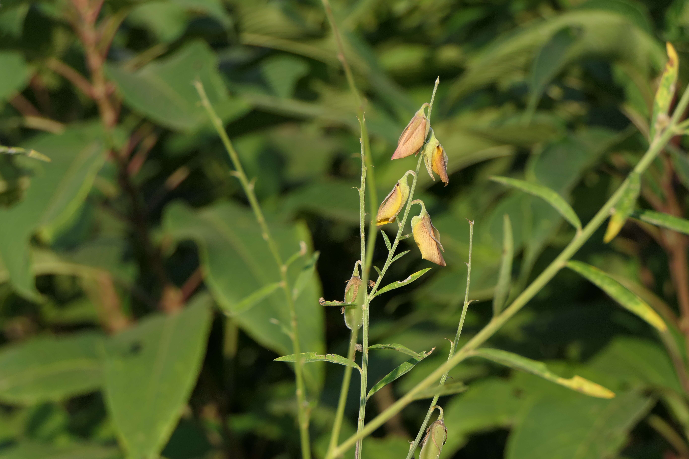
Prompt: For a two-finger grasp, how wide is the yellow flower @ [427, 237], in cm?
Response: 0.9 cm

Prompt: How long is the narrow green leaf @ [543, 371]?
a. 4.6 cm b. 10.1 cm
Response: a

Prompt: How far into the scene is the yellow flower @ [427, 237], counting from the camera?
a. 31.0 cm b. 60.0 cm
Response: a

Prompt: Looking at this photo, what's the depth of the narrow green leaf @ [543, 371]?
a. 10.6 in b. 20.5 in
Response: a

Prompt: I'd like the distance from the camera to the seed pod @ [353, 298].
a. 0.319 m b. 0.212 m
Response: a

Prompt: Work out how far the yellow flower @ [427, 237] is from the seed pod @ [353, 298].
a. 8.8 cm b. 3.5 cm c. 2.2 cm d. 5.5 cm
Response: b

